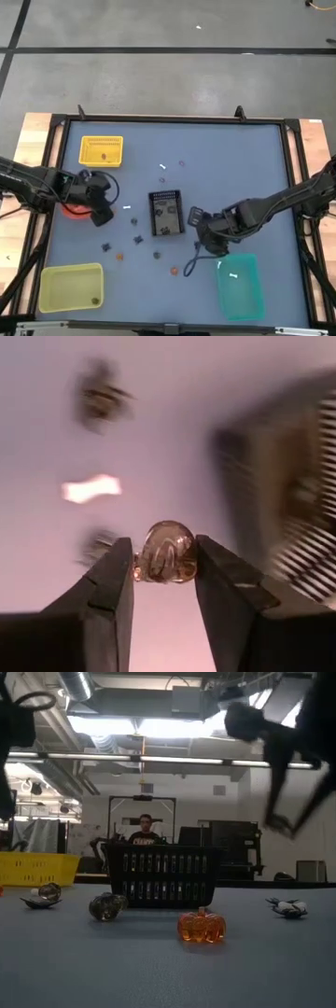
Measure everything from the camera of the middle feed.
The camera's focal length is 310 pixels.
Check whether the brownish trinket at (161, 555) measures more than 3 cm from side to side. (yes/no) No.
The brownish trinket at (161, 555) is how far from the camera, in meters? 0.099 m.
